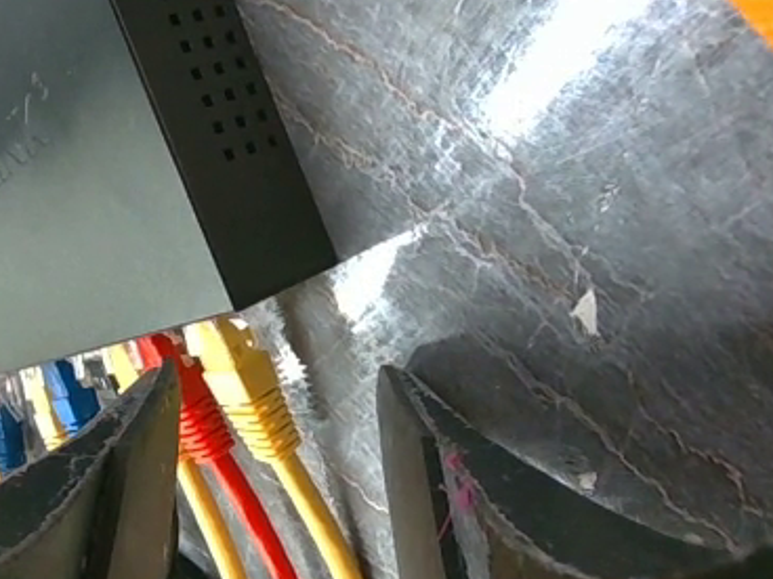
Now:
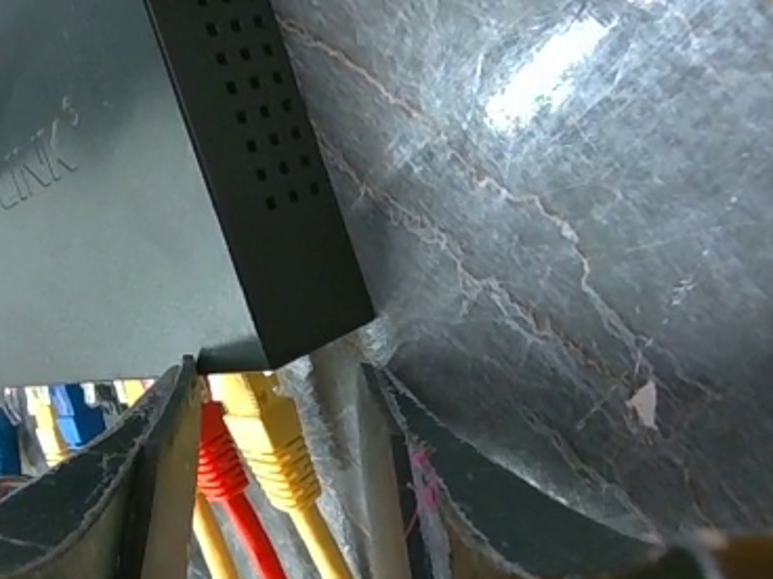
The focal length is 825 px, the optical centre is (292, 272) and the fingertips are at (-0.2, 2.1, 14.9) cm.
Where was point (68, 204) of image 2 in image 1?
[44, 179]
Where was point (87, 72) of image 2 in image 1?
[51, 45]
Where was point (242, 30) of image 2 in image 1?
out of view
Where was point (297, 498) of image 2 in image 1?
[276, 448]
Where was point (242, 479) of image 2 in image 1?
[227, 439]
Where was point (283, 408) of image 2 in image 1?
[259, 361]
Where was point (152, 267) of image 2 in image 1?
[123, 229]
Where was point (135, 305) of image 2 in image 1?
[112, 271]
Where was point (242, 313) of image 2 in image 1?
[208, 265]
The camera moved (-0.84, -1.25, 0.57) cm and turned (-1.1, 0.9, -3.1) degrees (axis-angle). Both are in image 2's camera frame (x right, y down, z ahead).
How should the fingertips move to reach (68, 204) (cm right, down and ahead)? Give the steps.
Same point in image 1: (44, 179)
Lens distortion: small
Without the rotation = (44, 179) rotated by (1.1, -0.9, 3.1) degrees = (35, 149)
Disparity in y = 149 − 204 = -55 px
Pixels from centre = 149 − 272 = -123 px
Depth = (focal length × move down − pixels from centre × move ahead) ÷ disparity = (825 × (-1.25) − (-123) × 0.57) ÷ (-55) = (-1031.25 − (-70.11)) ÷ (-55) = -961.14 ÷ (-55) = 17.5 cm
Right of the camera = (x − centre x) × depth ÷ focal length = (68 − 292) × 17.5 ÷ 825 = -4.8 cm
Down from the camera = (y − centre y) × depth ÷ focal length = (204 − 272) × 17.5 ÷ 825 = -1.4 cm
From the fingertips = (right, down, depth) − fingertips = (-4.8, -1.4, 17.5) − (-0.2, 2.1, 14.9) = (-4.6, -3.5, 2.6) cm
Would closing now pinch that exact spot? no
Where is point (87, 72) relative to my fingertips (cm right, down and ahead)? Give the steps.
Same point in image 1: (51, 45)
Lens distortion: small
Without the rotation = (51, 45) rotated by (1.1, -0.9, 3.1) degrees = (49, 14)
Disparity in y = 14 − 72 = -58 px
Pixels from centre = 14 − 272 = -258 px
Depth = (focal length × move down − pixels from centre × move ahead) ÷ disparity = (825 × (-1.25) − (-258) × 0.57) ÷ (-58) = (-1031.25 − (-147.06)) ÷ (-58) = -884.19 ÷ (-58) = 15.2 cm
Right of the camera = (x − centre x) × depth ÷ focal length = (87 − 292) × 15.2 ÷ 825 = -3.8 cm
Down from the camera = (y − centre y) × depth ÷ focal length = (72 − 272) × 15.2 ÷ 825 = -3.7 cm
From the fingertips = (right, down, depth) − fingertips = (-3.8, -3.7, 15.2) − (-0.2, 2.1, 14.9) = (-3.6, -5.8, 0.3) cm
Would closing now pinch that exact spot? no
